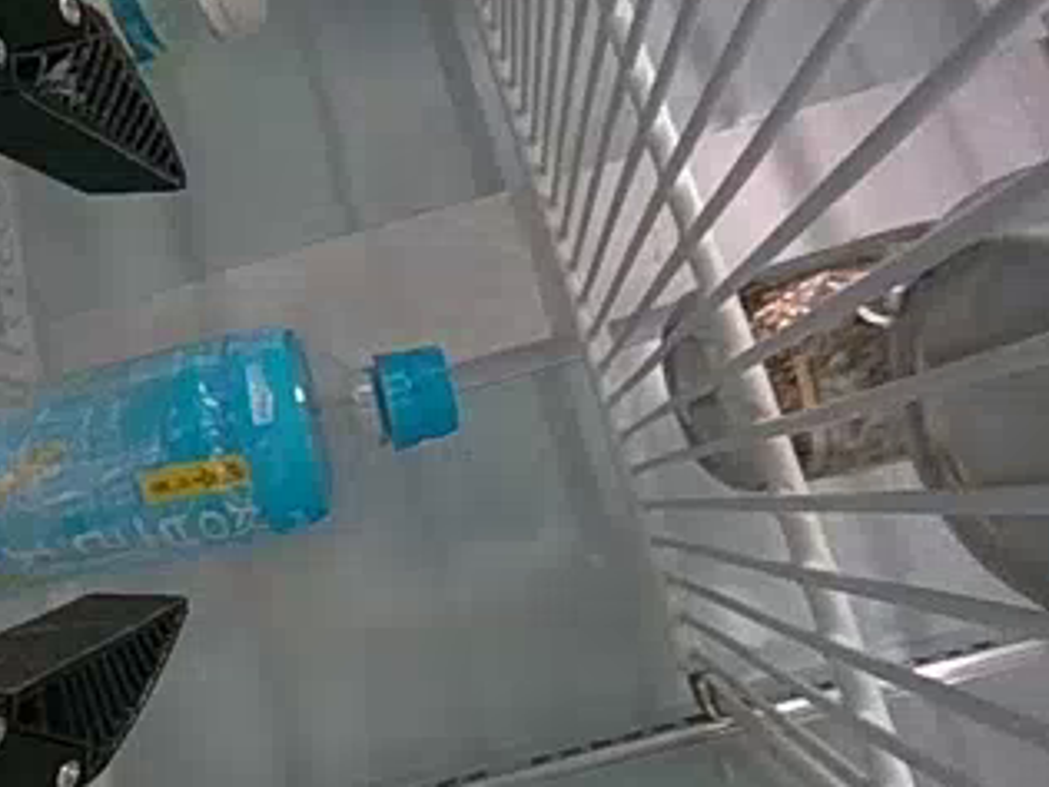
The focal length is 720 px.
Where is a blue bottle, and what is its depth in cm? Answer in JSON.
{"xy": [154, 459], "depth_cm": 19.7}
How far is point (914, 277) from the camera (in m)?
0.104
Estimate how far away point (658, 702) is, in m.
0.341
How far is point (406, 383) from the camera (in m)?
0.215
